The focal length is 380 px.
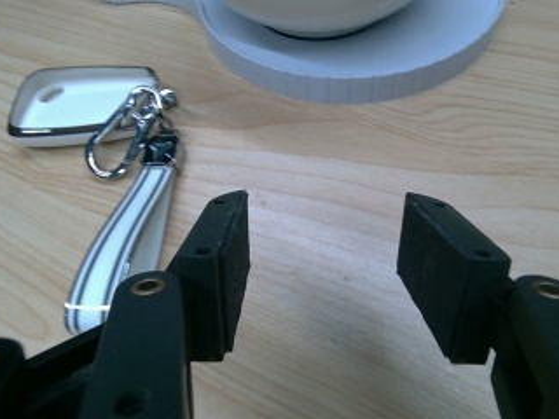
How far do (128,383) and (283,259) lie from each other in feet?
0.323

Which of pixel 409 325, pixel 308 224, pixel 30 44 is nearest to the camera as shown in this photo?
pixel 409 325

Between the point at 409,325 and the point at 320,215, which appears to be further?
the point at 320,215

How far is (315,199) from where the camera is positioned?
0.512 ft

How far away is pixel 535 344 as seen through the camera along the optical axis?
2.20 inches

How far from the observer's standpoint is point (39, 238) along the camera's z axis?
0.528 feet

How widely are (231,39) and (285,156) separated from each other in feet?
0.240

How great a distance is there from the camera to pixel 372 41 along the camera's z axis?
18.2 cm

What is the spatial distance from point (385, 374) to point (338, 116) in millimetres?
113

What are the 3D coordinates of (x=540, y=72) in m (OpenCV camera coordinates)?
(0.127, -0.067, 0.179)

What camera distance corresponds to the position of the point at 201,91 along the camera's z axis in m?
0.195

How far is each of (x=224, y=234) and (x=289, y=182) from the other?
0.278 ft

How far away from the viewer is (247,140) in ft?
0.577

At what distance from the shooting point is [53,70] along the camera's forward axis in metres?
0.187

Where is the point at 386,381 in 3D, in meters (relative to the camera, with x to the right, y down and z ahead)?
(0.034, 0.055, 0.120)

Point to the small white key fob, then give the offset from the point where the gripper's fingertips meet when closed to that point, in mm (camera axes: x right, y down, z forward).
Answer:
(79,103), offset (-106, -56, 68)

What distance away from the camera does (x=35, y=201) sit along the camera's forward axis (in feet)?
0.561

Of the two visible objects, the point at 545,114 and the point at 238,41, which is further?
the point at 238,41
